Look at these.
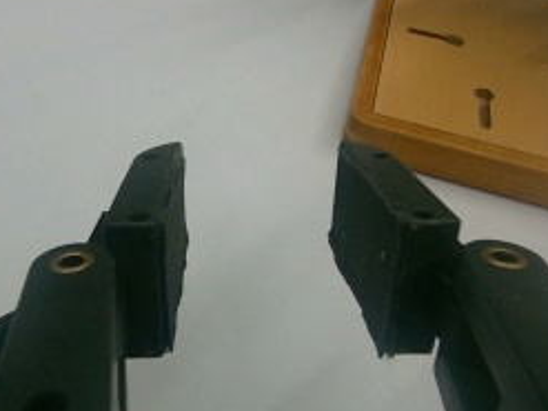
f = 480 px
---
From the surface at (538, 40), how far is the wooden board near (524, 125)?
That's roughly 0.088 meters.
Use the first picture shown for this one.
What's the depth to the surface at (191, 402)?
0.155 meters.
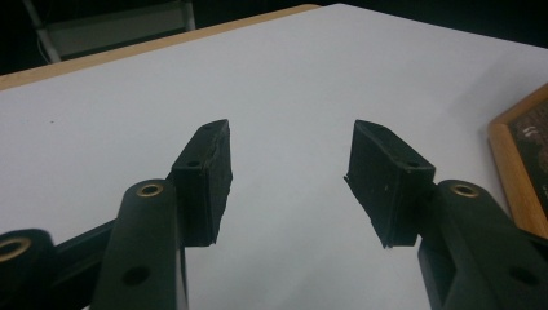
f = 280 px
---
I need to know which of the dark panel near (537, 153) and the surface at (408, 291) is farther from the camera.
The farther one is the dark panel near (537, 153).
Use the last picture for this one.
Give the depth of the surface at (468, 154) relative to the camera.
It's about 0.236 meters away.
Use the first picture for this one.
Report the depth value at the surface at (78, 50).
Approximately 0.263 meters.
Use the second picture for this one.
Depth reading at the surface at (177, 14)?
Roughly 2.009 meters.
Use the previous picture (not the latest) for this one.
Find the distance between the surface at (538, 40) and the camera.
It's 0.299 meters away.
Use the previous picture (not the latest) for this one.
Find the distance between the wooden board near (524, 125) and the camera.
Maybe 0.244 meters.
